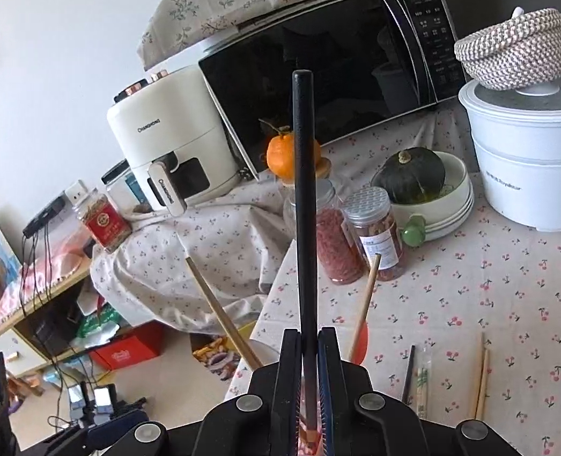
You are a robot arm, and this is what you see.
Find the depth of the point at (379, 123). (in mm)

571

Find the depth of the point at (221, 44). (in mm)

487

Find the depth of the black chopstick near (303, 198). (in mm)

95

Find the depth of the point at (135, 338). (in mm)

964

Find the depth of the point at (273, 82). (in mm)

527

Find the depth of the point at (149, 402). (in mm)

862

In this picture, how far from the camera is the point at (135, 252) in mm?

712

